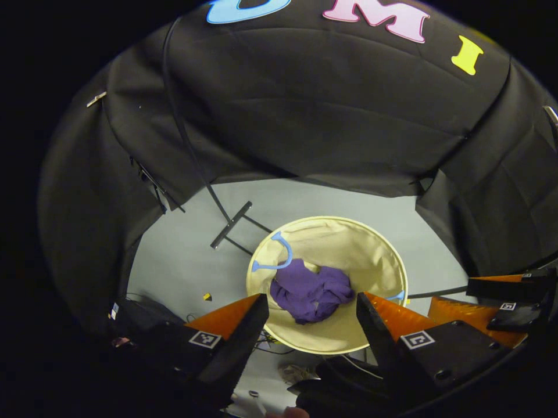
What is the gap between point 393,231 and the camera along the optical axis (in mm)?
850

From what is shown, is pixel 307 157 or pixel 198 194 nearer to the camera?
pixel 307 157

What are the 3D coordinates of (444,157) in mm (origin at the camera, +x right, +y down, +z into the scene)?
(799, -306, 613)

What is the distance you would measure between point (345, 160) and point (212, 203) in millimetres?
698

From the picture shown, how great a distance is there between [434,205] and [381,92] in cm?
82.4

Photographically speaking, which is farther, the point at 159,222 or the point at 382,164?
the point at 159,222

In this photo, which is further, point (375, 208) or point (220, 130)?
point (375, 208)

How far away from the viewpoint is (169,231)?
2.900 feet

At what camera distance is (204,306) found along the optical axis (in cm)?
67.5

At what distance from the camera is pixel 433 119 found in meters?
0.464

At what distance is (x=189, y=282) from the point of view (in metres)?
0.738

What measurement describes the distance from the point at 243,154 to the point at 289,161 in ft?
0.696

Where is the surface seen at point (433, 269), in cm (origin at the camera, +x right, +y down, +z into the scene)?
(87.5, 40.5, 74.7)

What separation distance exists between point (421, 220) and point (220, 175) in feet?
3.901

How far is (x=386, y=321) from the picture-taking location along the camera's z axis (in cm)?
8.1

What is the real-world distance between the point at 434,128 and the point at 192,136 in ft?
3.414

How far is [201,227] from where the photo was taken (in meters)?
0.873

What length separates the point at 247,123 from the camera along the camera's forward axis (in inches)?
25.38

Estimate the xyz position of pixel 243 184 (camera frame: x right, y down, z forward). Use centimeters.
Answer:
(-19.0, -14.4, 97.3)

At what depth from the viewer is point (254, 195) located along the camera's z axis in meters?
0.937

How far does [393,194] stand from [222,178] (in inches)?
36.93
